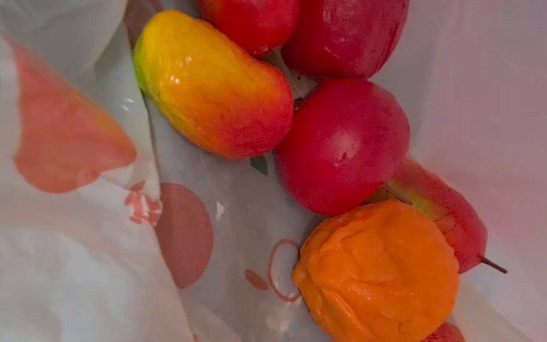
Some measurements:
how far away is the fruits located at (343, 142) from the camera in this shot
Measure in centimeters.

About 20.6 centimeters.

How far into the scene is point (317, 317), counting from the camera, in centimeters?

About 21.8 centimeters.

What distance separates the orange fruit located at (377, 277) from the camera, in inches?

About 7.9 inches.

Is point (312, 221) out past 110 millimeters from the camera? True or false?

True.

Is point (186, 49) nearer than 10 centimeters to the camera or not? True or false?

False.

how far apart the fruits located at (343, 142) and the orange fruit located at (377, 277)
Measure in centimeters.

About 5.9 centimeters.

